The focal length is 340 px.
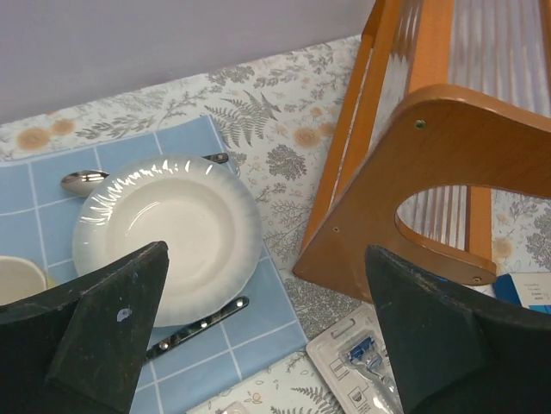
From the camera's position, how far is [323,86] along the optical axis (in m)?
0.578

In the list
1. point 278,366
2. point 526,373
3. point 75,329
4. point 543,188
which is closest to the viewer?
point 526,373

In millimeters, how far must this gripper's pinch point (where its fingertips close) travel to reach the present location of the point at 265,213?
307

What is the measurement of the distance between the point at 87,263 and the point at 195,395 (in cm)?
17.9

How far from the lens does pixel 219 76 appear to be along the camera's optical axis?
55.6 cm

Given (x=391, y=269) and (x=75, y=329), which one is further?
(x=391, y=269)

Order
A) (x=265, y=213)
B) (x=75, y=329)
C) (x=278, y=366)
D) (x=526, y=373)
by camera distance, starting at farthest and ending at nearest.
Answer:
(x=265, y=213)
(x=278, y=366)
(x=75, y=329)
(x=526, y=373)

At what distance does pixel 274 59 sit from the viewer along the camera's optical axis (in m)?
0.592

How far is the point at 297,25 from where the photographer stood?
576 millimetres

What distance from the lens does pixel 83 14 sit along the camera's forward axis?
0.403m

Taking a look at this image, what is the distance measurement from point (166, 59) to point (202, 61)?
0.060m

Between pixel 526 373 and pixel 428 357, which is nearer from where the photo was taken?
pixel 526 373

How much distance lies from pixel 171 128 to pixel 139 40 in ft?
0.409

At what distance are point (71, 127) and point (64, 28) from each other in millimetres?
127

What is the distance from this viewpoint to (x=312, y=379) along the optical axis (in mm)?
374

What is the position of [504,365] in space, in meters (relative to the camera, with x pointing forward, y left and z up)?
(0.062, -0.044, -0.029)

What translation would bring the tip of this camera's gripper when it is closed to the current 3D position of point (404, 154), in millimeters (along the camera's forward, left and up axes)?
(37, -77, 49)

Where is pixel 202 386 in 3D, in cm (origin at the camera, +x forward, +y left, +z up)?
(34.8, 6.9, -18.3)

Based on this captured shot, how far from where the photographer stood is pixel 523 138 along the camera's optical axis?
0.507 ft

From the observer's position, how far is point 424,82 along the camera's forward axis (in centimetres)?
17.6

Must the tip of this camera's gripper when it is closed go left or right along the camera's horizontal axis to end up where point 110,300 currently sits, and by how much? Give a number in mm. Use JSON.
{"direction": "left", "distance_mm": 44}

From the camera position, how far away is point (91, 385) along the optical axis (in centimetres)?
8.8

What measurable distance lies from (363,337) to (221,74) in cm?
45.0

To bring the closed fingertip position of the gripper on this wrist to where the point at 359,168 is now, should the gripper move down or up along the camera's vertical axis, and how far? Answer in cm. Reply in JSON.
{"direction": "up", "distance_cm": 4.4}

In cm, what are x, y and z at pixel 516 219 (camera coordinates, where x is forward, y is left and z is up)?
(51.0, -37.8, -1.4)

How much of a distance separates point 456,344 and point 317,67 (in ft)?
1.942

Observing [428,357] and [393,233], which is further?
[393,233]
